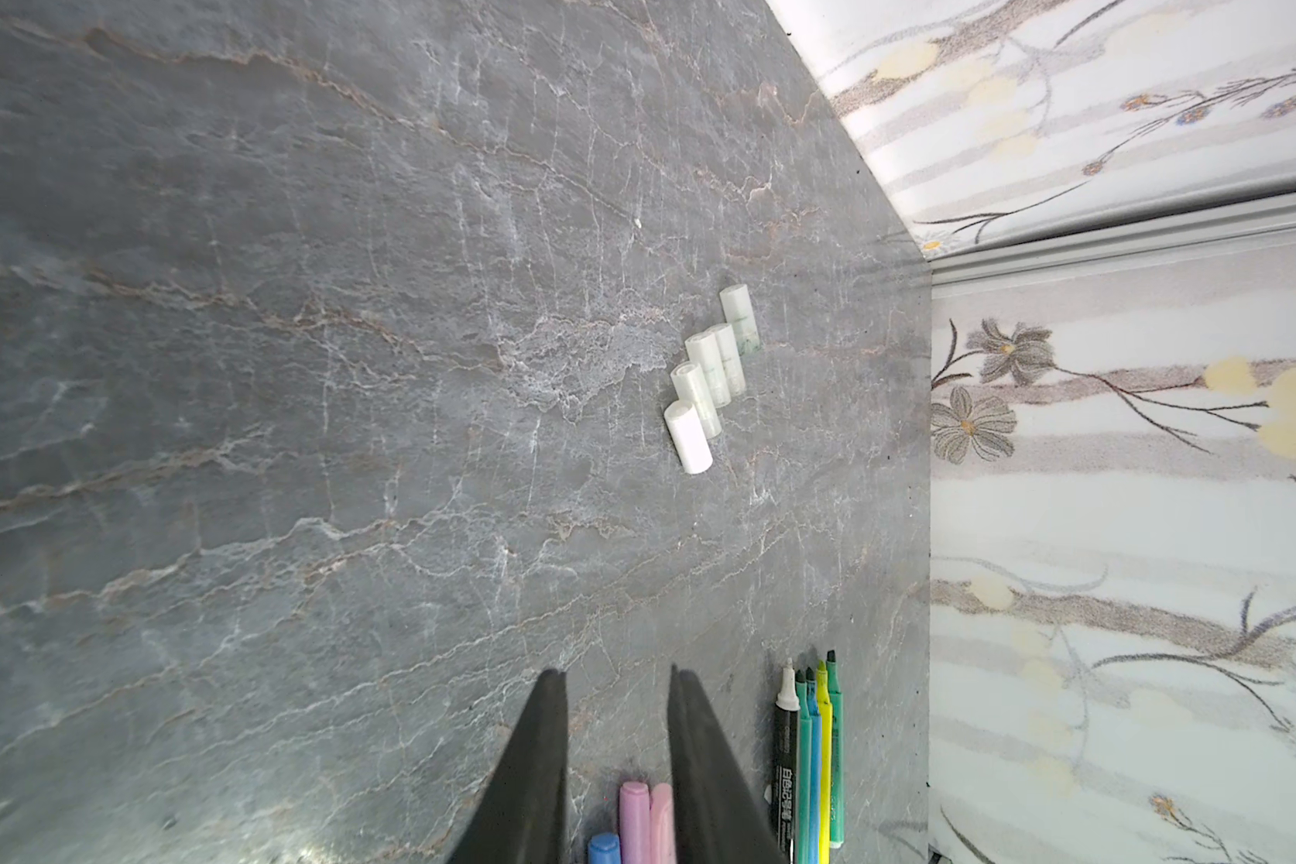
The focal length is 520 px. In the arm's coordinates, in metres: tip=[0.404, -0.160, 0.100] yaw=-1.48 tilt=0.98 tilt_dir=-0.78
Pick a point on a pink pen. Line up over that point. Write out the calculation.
Pink pen: pixel (633, 790)
Going straight down, the gripper lands at: (389, 602)
Offset right in the image ≈ 0.104 m
Offset up in the image ≈ -0.092 m
Image right, in the arm's axes = (cos(yaw), sin(yaw)) = (cos(-1.48), sin(-1.48)) = (0.091, -0.996)
Image up, in the arm's axes = (-sin(yaw), cos(yaw)) = (0.996, 0.091)
Move = offset right × image right + offset up × image up = 0.104 × (0.091, -0.996) + (-0.092) × (0.996, 0.091) = (-0.082, -0.112) m
Goal = tip + move = (0.404, -0.160) + (-0.082, -0.112) = (0.322, -0.272) m
Length of the move = √((-0.082)² + (-0.112)²) = 0.139 m
Lined up before the move (within 0.02 m)? 0.139 ≥ 0.02, so no
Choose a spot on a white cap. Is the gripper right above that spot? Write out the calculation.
White cap: pixel (680, 416)
Going straight down, the gripper lands at: (389, 602)
Offset right in the image ≈ 0.129 m
Offset up in the image ≈ 0.057 m
Image right, in the arm's axes = (cos(yaw), sin(yaw)) = (cos(-1.48), sin(-1.48)) = (0.091, -0.996)
Image up, in the arm's axes = (-sin(yaw), cos(yaw)) = (0.996, 0.091)
Move = offset right × image right + offset up × image up = 0.129 × (0.091, -0.996) + 0.057 × (0.996, 0.091) = (0.069, -0.123) m
Goal = tip + move = (0.404, -0.160) + (0.069, -0.123) = (0.473, -0.283) m
Length of the move = √(0.069² + (-0.123)²) = 0.141 m
Lined up (within 0.02 m)? 0.141 ≥ 0.02, so no
